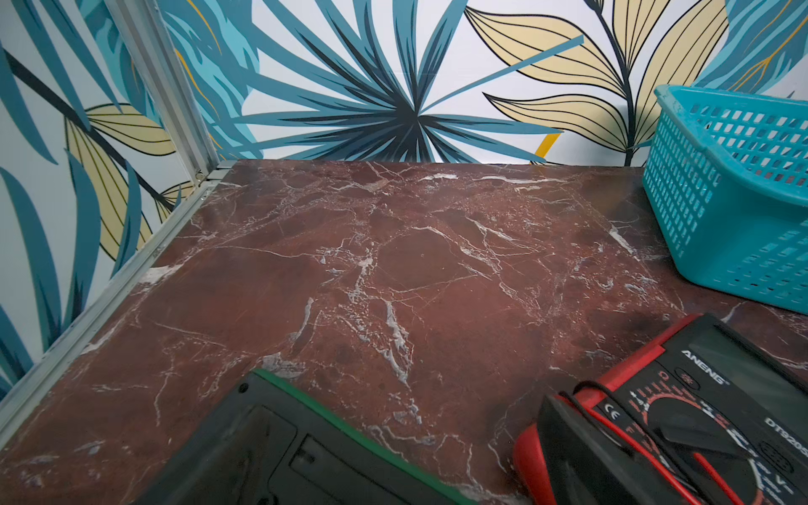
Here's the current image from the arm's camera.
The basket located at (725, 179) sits 280 mm from the gripper's fingertips.
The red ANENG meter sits 160 mm from the gripper's fingertips.
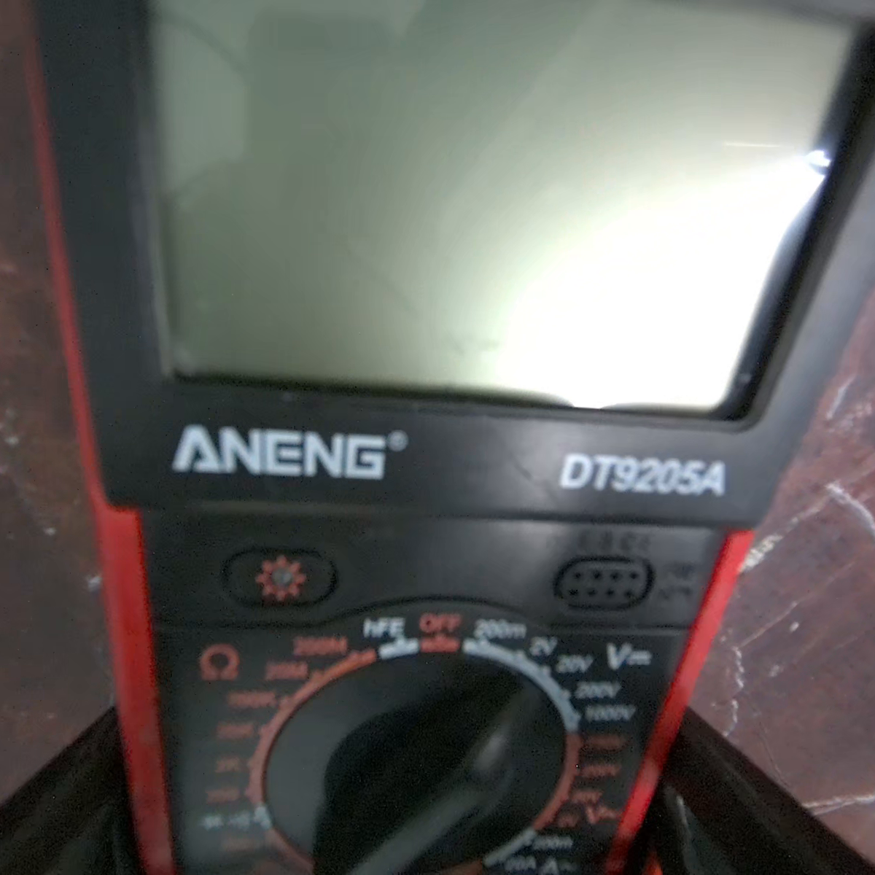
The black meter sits 81 mm from the gripper's fingertips.
